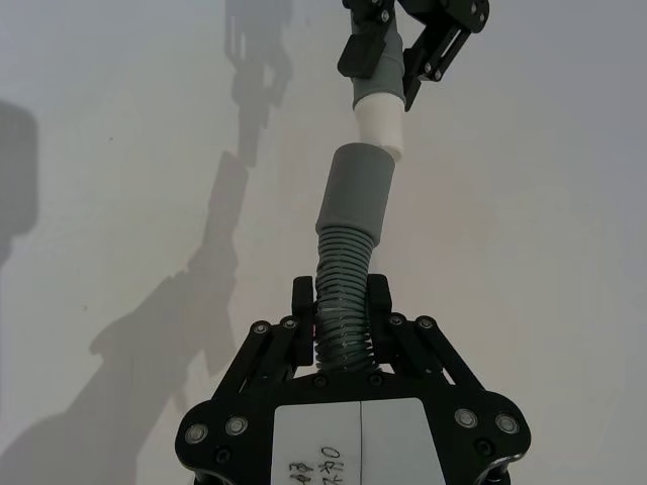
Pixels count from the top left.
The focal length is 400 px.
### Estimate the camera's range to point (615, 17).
I'd estimate 41.6 cm.

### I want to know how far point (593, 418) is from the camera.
39.7 cm.

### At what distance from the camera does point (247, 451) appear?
Roughly 9.6 cm from the viewpoint.

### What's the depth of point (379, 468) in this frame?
Estimated at 9.3 cm.

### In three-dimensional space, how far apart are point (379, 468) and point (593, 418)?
About 41.8 cm apart.

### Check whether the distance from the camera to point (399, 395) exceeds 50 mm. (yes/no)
Yes

